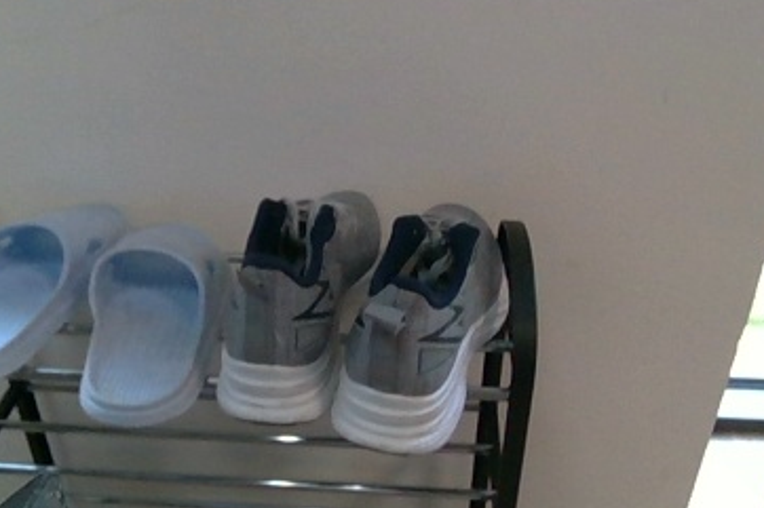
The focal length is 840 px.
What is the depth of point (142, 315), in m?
0.546
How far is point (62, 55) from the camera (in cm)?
58.2
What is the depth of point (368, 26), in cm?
55.3
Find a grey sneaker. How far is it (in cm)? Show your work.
Position in the image: (313, 247)
Edges: (261, 419), (327, 197)
Apparent size = √((327 − 261)² + (419 − 197)²) = 232 px
Actual size ≈ 14.8 cm
Distance from the camera = focal length × actual size / apparent size = 840 × 14.8 / 232 = 53.6 cm
